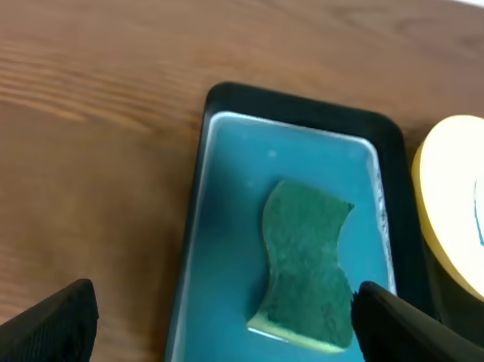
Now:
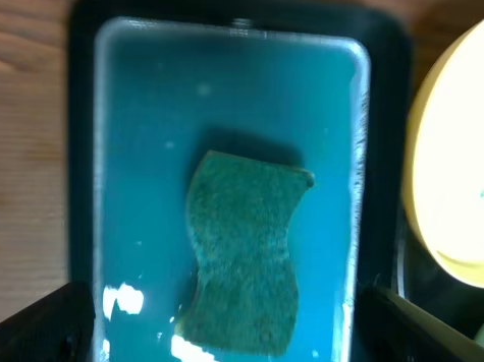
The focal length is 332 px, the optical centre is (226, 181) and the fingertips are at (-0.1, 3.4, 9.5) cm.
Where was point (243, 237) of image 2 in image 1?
[308, 237]
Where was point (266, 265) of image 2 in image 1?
[326, 265]
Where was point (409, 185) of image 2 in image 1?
[424, 218]
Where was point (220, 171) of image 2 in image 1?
[289, 190]
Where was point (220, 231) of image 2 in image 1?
[289, 234]
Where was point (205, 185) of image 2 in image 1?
[279, 199]
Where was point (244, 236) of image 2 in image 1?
[308, 236]
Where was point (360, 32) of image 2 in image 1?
[368, 131]
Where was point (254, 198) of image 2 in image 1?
[313, 211]
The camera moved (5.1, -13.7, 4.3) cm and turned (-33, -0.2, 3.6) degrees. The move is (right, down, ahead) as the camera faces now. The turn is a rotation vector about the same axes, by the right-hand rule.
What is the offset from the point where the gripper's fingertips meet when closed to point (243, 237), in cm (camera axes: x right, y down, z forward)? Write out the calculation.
Same point in image 1: (308, 237)
Lens distortion: small
Without the rotation = (308, 237) rotated by (33, 0.2, -3.6) degrees = (313, 31)
Disparity in y = 31 − 237 = -206 px
Pixels from centre = 31 − 181 = -150 px
Depth = (focal length × move down − pixels from centre × move ahead) ÷ disparity = (332 × (-13.7) − (-150) × 4.3) ÷ (-206) = (-4548.4 − (-645)) ÷ (-206) = -3903.4 ÷ (-206) = 18.9 cm
Right of the camera = (x − centre x) × depth ÷ focal length = (243 − 226) × 18.9 ÷ 332 = 1.0 cm
Down from the camera = (y − centre y) × depth ÷ focal length = (237 − 181) × 18.9 ÷ 332 = 3.2 cm
From the fingertips = (right, down, depth) − fingertips = (1.0, 3.2, 18.9) − (-0.1, 3.4, 9.5) = (1.1, -0.2, 9.4) cm
Would closing now pinch that exact spot? no
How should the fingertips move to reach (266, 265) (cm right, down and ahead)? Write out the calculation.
Same point in image 1: (326, 265)
Lens distortion: small
Without the rotation = (326, 265) rotated by (33, 0.2, -3.6) degrees = (329, 61)
Disparity in y = 61 − 265 = -204 px
Pixels from centre = 61 − 181 = -120 px
Depth = (focal length × move down − pixels from centre × move ahead) ÷ disparity = (332 × (-13.7) − (-120) × 4.3) ÷ (-204) = (-4548.4 − (-516)) ÷ (-204) = -4032.4 ÷ (-204) = 19.8 cm
Right of the camera = (x − centre x) × depth ÷ focal length = (266 − 226) × 19.8 ÷ 332 = 2.4 cm
Down from the camera = (y − centre y) × depth ÷ focal length = (265 − 181) × 19.8 ÷ 332 = 5.0 cm
From the fingertips = (right, down, depth) − fingertips = (2.4, 5.0, 19.8) − (-0.1, 3.4, 9.5) = (2.5, 1.6, 10.3) cm
Would closing now pinch that exact spot? no
